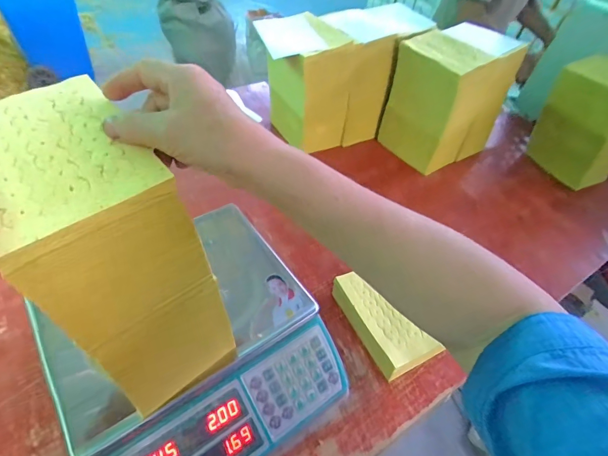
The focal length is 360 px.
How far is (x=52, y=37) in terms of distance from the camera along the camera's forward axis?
205.9 cm

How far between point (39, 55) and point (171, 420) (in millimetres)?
2525

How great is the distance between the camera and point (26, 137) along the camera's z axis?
0.845 feet

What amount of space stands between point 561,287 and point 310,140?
643 mm

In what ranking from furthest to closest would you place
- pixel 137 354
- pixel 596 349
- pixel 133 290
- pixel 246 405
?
pixel 246 405 → pixel 137 354 → pixel 133 290 → pixel 596 349

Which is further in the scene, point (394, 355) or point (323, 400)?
point (394, 355)

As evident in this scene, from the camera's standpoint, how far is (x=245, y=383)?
16.47 inches

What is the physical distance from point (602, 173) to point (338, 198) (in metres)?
0.847

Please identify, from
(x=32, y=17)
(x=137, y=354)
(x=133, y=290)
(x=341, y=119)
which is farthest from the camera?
(x=32, y=17)

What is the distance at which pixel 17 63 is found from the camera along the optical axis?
2094 millimetres

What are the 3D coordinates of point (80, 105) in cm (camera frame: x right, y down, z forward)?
(-17.7, -9.7, 28.1)

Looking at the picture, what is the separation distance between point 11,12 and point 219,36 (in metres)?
1.098

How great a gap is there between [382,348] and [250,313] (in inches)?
7.71

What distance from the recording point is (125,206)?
0.239 metres

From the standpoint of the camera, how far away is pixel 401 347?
49.9cm

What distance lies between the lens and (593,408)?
197mm

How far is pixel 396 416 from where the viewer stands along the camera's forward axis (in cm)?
48.1

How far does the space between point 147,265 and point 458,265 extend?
24.2cm

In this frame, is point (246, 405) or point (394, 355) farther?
point (394, 355)

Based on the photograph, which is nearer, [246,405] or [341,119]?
[246,405]

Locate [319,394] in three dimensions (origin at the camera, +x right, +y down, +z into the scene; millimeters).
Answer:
(19, 211, 449)

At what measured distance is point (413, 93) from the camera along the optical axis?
75.2cm

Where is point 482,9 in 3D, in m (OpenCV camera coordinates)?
(0.602, -0.739, 1.202)
